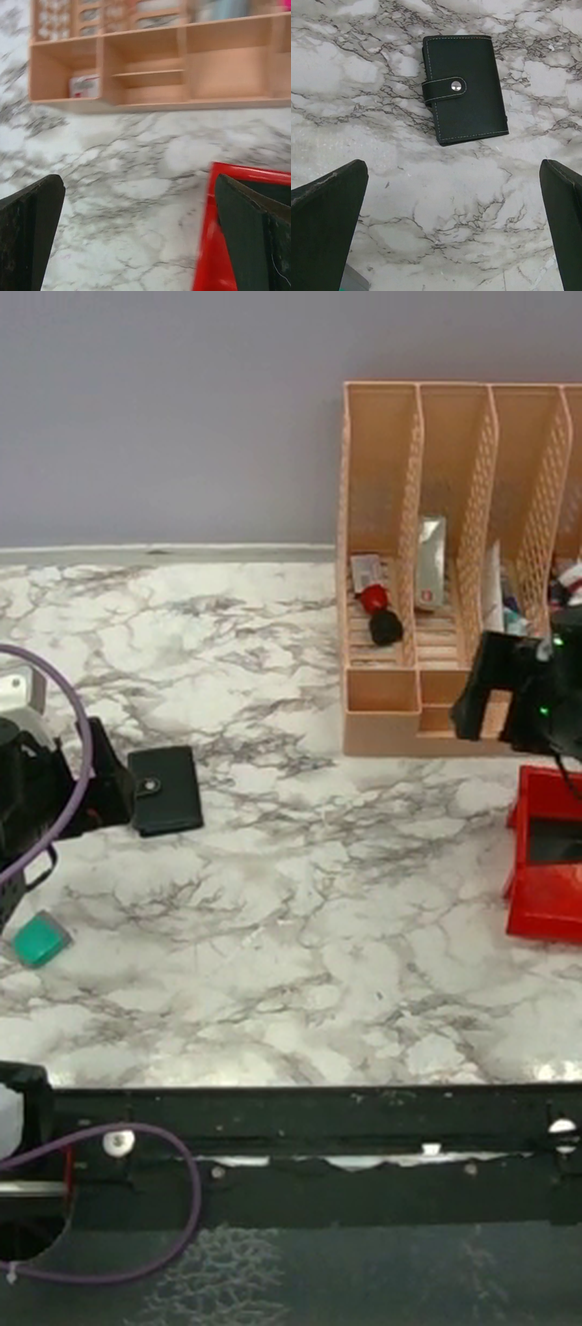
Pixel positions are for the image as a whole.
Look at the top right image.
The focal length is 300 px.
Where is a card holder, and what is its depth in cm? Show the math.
Pixel: (467, 94)
Opposite edges: (451, 35), (471, 141)
Size in the image = sqrt((471 - 451)^2 + (141 - 35)^2) = 108 px
Physical size ≈ 10.6 cm
Distance = focal length * physical size / size in the image = 300 * 10.6 / 108 = 29.4 cm
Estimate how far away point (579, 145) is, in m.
0.35
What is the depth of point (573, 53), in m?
0.36
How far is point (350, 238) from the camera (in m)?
0.13
